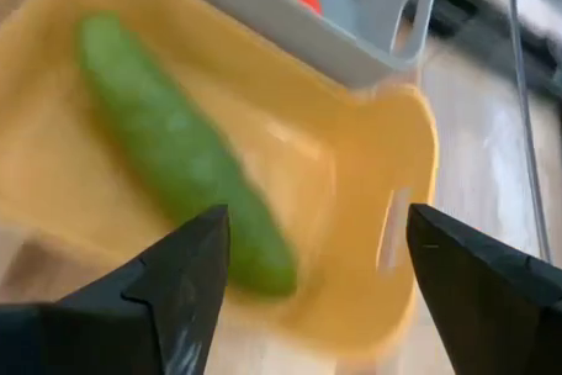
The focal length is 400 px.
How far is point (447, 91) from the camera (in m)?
0.357
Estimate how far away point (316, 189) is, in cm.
25.4
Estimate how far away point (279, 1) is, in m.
0.198
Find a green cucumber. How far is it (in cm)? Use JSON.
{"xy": [185, 164], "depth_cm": 19.0}
